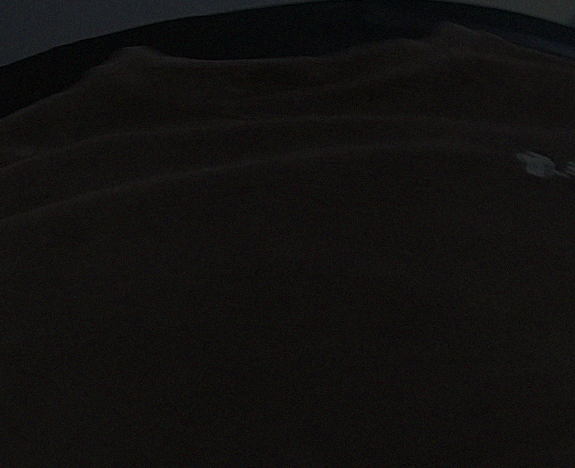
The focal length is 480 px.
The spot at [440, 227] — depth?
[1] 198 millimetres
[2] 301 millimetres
[1]
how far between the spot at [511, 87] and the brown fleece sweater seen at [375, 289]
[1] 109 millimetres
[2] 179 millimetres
[2]
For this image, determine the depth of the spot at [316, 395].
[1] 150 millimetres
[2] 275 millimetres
[1]
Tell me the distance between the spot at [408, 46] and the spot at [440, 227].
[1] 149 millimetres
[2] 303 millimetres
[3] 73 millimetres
[1]
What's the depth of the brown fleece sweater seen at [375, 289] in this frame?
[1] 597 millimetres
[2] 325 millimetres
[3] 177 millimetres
[3]
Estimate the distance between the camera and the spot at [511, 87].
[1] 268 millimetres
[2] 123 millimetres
[1]
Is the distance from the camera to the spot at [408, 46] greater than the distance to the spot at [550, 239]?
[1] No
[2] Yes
[2]
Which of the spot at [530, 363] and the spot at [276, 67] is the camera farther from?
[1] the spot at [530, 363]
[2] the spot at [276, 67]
[2]
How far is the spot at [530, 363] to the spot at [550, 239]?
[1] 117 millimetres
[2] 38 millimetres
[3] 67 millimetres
[3]
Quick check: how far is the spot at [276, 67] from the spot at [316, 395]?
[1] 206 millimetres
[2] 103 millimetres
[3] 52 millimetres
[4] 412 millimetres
[1]
